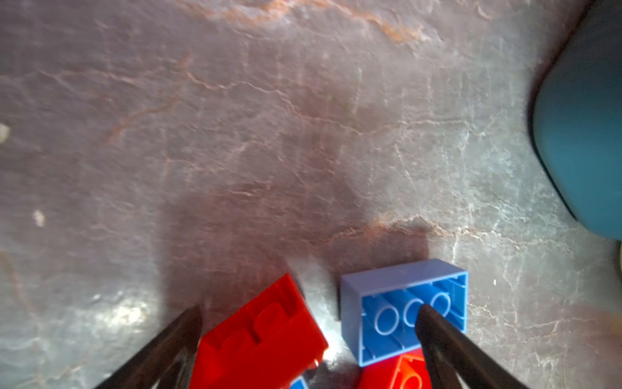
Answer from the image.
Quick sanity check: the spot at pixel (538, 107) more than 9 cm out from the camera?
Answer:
Yes
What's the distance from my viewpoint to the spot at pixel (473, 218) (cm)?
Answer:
Approx. 14.5 cm
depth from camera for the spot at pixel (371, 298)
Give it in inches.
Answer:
Approx. 4.1 in
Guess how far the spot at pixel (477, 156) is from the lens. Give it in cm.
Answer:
Approx. 14.2 cm
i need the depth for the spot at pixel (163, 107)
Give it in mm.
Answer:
Approx. 89 mm
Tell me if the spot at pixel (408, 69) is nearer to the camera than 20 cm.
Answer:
Yes
